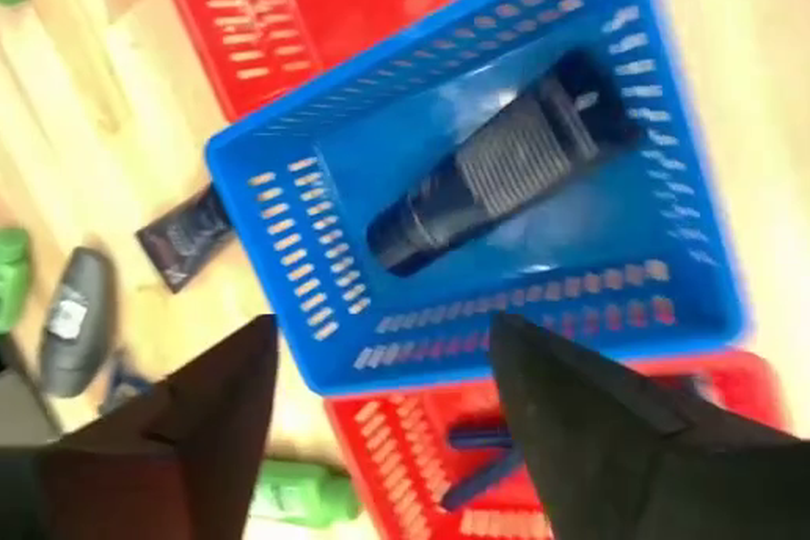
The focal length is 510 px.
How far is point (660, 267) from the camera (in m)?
0.178
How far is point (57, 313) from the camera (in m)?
0.345
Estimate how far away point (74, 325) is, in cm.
34.3
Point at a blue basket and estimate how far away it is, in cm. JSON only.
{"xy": [605, 264], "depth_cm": 19.4}
